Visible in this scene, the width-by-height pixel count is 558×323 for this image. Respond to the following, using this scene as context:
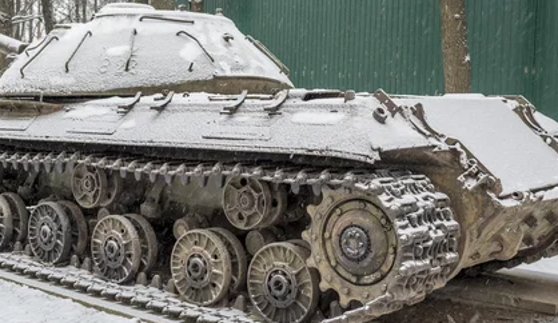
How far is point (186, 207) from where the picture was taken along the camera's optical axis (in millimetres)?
6564

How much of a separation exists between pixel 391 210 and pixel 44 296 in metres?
3.47

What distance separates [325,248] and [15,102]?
3937 millimetres

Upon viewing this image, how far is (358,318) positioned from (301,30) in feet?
28.2

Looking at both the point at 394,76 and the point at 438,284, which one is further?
the point at 394,76

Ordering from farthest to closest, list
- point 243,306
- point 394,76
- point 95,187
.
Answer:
point 394,76, point 95,187, point 243,306

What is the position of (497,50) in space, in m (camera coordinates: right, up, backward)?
(2.86, 1.47, -9.90)

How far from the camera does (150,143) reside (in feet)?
18.9

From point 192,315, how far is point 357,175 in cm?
176

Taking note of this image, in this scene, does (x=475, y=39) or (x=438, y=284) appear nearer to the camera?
(x=438, y=284)

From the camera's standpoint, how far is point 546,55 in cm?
945

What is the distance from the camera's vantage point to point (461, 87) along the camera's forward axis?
9165 mm

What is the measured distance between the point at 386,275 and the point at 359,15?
299 inches

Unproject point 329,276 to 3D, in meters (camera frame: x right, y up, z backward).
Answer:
(0.33, -0.76, -4.91)

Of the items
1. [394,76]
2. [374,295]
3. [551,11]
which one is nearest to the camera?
[374,295]

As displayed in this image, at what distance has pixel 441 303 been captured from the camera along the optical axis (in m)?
6.64

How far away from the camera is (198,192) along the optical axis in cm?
640

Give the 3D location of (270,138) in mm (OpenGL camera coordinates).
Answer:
(-60, 159, -5051)

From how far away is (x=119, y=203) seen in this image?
6702 millimetres

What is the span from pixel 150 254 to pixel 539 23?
5.99m

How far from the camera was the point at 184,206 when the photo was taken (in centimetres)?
657

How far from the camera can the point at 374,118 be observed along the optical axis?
475 centimetres

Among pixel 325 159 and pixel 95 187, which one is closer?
pixel 325 159
